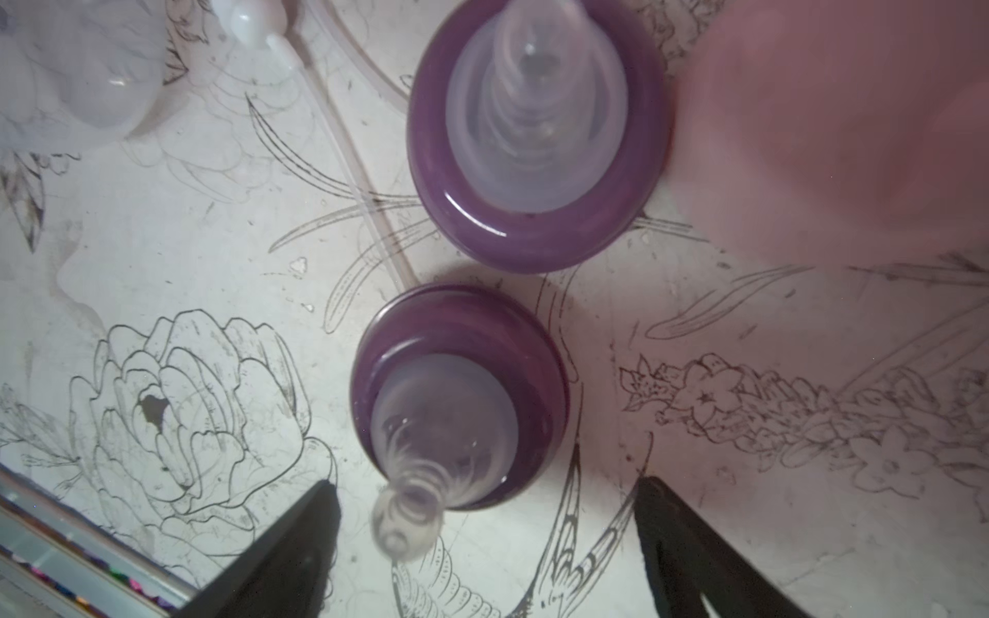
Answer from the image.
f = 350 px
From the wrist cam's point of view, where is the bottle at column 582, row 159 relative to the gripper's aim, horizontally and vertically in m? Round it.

0.02 to the right, then 0.08 up

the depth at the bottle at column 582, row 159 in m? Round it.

0.08

